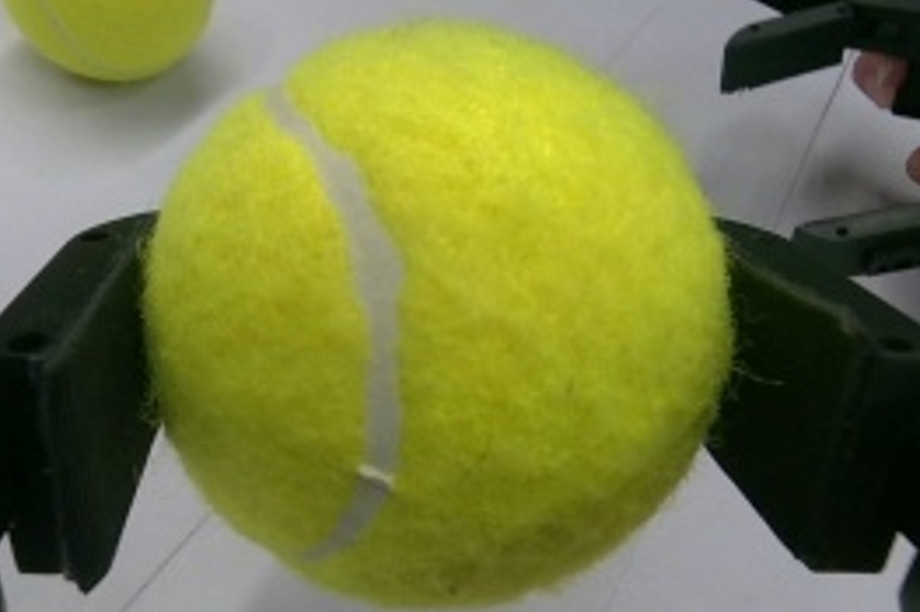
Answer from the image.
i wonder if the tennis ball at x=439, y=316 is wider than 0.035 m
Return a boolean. True
